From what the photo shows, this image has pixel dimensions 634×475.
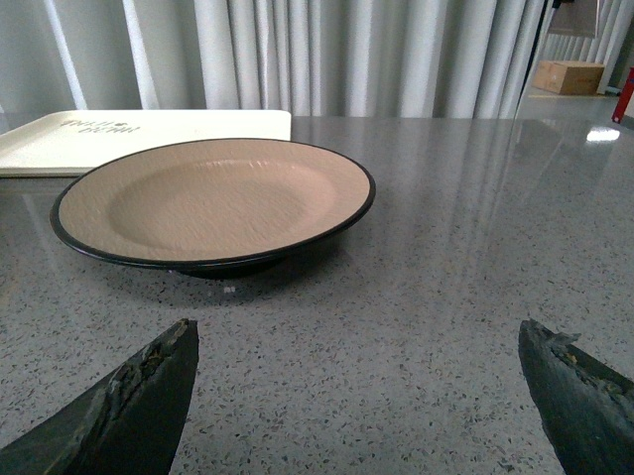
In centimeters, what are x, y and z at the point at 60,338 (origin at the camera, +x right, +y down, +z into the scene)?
(-14.3, 5.7, 21.8)

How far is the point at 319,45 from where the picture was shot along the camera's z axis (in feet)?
2.081

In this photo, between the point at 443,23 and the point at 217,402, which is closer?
the point at 217,402

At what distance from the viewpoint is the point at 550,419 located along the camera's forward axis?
87 millimetres

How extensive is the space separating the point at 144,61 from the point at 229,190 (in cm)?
43.9

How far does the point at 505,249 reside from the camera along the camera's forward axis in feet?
1.023

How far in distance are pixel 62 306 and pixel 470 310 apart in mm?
253

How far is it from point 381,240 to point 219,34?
0.491 metres

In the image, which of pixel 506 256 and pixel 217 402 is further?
pixel 506 256

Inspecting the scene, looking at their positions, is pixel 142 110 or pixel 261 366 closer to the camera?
pixel 261 366

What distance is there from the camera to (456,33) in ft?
2.164

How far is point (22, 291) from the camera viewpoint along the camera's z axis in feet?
0.836

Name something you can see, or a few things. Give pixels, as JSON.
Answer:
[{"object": "cardboard box", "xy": [570, 76]}]

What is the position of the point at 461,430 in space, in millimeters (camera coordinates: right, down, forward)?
(64, 86, 172)

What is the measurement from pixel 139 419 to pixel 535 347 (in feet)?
0.287

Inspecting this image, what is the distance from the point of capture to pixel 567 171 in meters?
0.477

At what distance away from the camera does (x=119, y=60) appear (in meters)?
0.681

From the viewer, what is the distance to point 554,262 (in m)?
0.295
